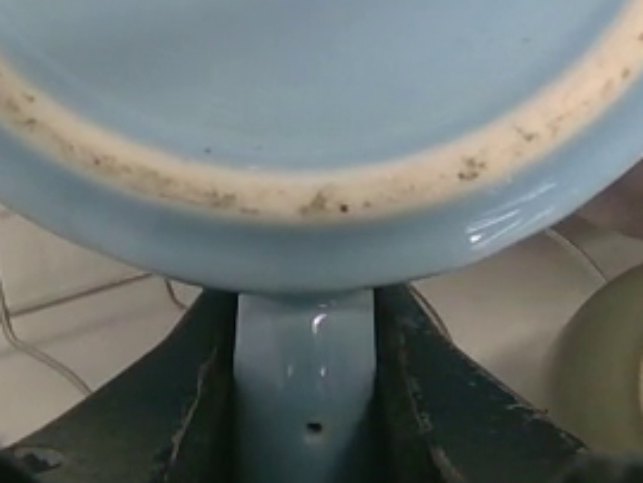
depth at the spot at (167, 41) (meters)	0.085
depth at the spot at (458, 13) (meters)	0.086
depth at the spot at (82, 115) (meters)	0.083
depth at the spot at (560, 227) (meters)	0.263
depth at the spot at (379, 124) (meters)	0.083
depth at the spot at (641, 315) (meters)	0.152
